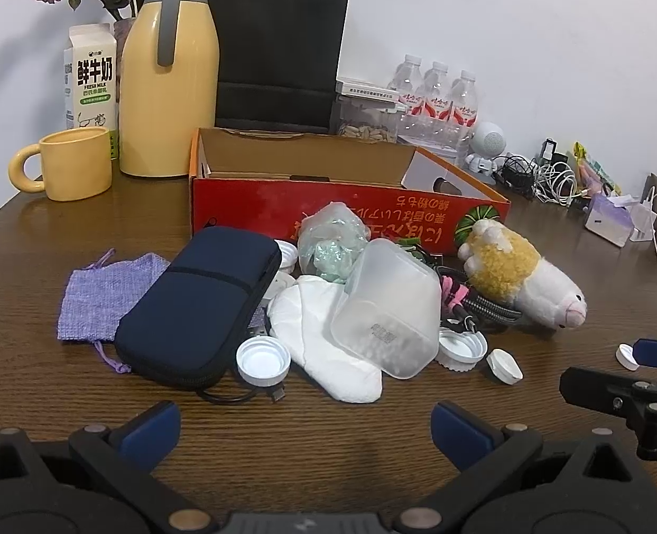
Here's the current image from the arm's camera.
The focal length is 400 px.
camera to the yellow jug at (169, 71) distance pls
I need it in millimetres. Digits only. 425
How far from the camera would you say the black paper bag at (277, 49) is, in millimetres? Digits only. 570
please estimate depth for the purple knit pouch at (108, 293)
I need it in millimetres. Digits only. 252
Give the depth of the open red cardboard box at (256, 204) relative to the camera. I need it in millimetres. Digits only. 318
